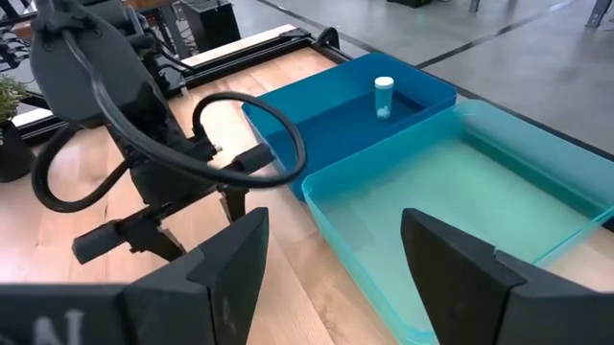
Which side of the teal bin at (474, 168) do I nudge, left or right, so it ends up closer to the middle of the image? Right
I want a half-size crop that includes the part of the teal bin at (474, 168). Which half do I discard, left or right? Left
